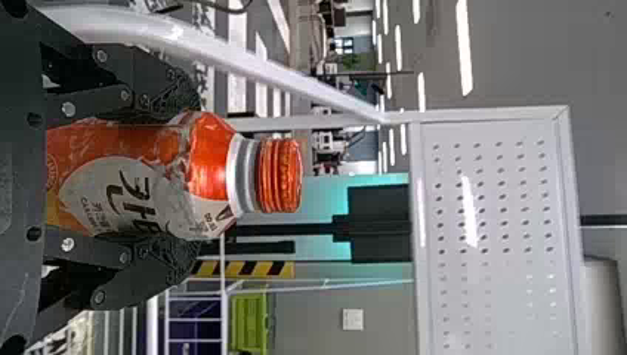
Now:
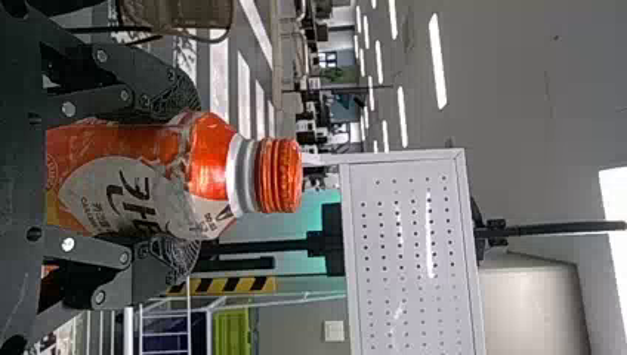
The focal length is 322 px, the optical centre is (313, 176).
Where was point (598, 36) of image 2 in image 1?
out of view
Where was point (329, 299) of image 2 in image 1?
[350, 287]
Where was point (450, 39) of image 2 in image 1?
[479, 20]
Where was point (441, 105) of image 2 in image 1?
[466, 92]
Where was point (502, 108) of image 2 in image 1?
[536, 93]
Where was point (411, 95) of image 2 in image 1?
[433, 81]
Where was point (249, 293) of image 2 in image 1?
[266, 278]
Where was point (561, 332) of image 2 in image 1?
[596, 331]
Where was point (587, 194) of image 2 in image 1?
out of view
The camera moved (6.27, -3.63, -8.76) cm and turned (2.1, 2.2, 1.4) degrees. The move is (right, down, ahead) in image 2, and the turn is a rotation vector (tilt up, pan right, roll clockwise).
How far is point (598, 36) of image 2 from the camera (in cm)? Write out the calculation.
In image 1: out of view, so can't triangulate
Depth by eye ≈ 176.1 cm
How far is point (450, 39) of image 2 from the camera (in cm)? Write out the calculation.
In image 1: (479, 20)
Lens distortion: small
Without the rotation = (479, 20) rotated by (-2.1, -2.2, -1.4) degrees = (457, 33)
Shift in x = 457 - 450 = 7 px, too small to triangulate
Depth by eye ≈ 391.8 cm
